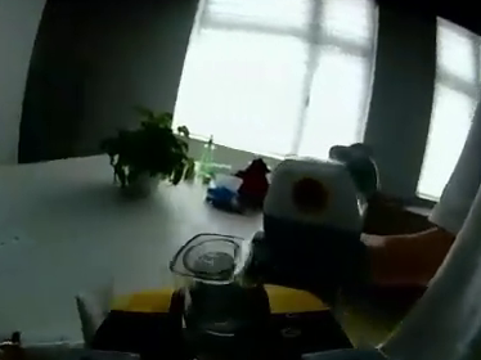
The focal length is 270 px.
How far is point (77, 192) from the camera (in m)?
0.930
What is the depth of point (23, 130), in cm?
306.0
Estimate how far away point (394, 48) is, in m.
2.015
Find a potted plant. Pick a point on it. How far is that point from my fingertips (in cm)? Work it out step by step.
Where the fingertips would meet: pixel (214, 268), depth: about 12.4 cm
Potted plant: pixel (149, 153), depth: about 102.1 cm
Forward = object depth - fingertip depth = 102.1 - 12.4 = 89.7 cm
Right of the fingertips: about -26.3 cm
Down from the fingertips: about -8.9 cm
Distance = sqrt(forward^2 + right^2 + down^2) = sqrt(89.7^2 + (-26.3)^2 + (-8.9)^2) = 93.9 cm
